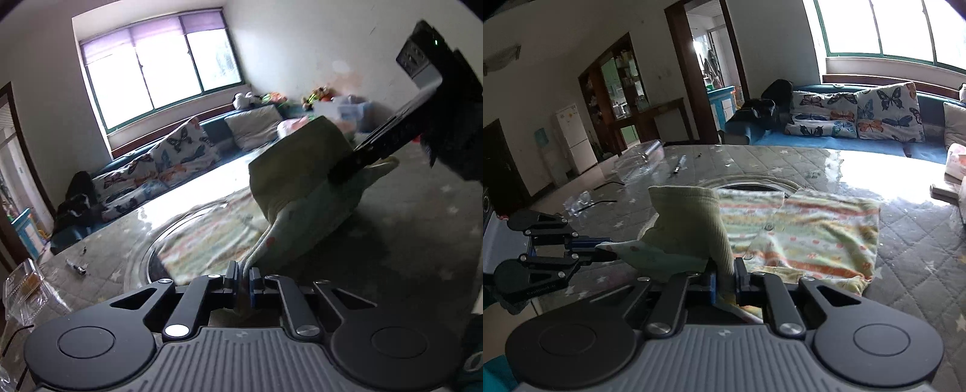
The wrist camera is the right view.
pixel (758, 288) distance to camera (millimeters):
92
pixel (562, 162) distance from viewpoint (millimeters):
3783
pixel (858, 178) depth (millimeters):
408
pixel (759, 90) z-depth (millimeters):
2104
depth of pixel (621, 247) (millimeters):
211
